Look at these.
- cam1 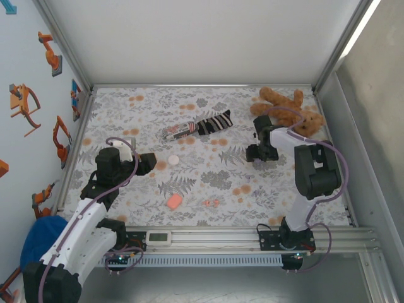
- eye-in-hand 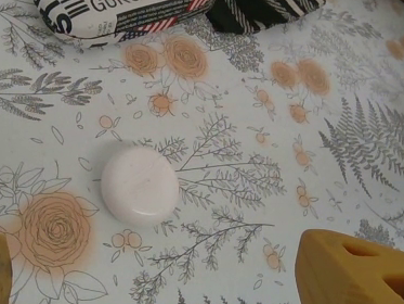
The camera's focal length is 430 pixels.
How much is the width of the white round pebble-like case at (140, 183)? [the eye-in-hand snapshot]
Around 5.0 cm.
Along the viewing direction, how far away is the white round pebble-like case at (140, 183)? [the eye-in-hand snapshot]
Around 25.3 cm.
